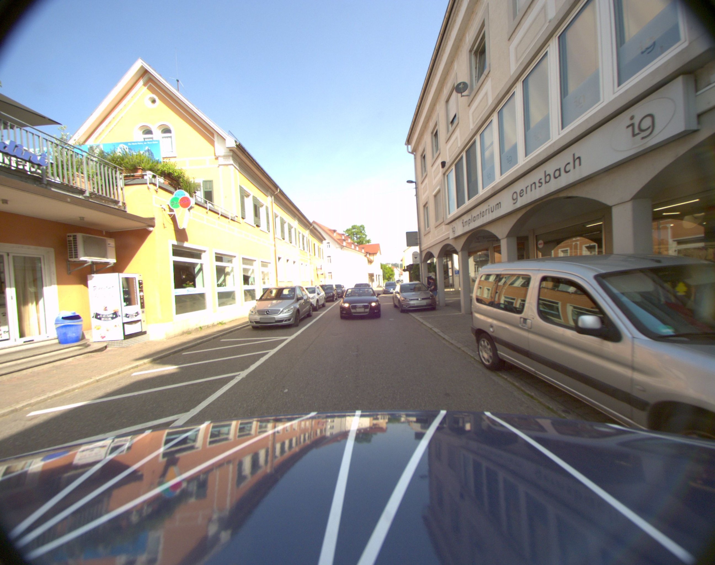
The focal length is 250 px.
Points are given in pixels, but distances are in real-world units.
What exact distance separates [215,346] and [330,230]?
48.3 meters

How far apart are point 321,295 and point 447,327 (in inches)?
375

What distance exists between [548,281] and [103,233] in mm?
10696

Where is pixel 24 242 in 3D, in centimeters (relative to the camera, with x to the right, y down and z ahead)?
(-756, -96, 567)

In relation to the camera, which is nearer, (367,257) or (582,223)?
(582,223)

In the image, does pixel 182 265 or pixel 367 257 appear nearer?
pixel 182 265

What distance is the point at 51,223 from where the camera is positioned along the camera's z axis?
601 cm

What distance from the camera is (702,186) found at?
5154 mm

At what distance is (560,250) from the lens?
1007cm

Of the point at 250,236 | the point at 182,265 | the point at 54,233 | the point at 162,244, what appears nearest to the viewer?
the point at 54,233

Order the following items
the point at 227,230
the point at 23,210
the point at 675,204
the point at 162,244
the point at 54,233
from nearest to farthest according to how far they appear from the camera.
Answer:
the point at 23,210
the point at 675,204
the point at 54,233
the point at 162,244
the point at 227,230

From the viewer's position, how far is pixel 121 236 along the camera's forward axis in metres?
7.51

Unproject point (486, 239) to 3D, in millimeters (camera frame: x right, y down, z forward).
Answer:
(5753, -2085, 11343)

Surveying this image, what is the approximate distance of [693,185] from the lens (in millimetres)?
5129

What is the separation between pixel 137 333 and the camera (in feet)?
23.8

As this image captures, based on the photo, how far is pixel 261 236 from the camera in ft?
51.3

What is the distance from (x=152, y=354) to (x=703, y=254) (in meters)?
19.3

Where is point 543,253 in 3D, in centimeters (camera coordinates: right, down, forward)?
(752, -127, 1023)

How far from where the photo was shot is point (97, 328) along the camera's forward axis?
266 inches

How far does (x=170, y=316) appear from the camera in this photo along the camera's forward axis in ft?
26.2

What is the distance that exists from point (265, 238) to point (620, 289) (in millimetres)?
16544

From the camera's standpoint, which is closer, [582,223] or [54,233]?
[54,233]

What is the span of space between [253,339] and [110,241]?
16.6 feet
